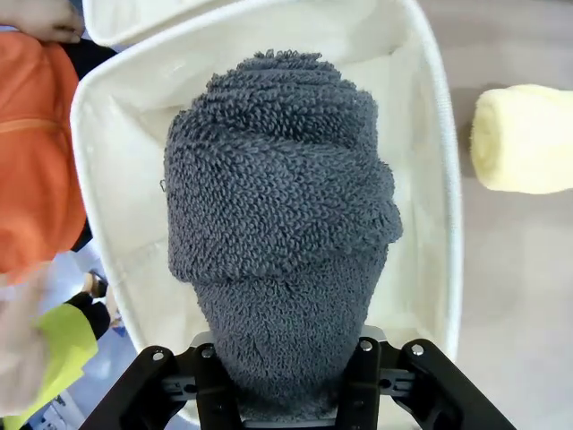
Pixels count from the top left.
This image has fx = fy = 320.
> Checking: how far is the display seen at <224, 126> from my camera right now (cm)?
The camera can't see the display from here.
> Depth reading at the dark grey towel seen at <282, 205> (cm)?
Roughly 7.5 cm.
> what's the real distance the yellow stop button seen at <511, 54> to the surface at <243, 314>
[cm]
No yellow stop button in view, so I can't say.
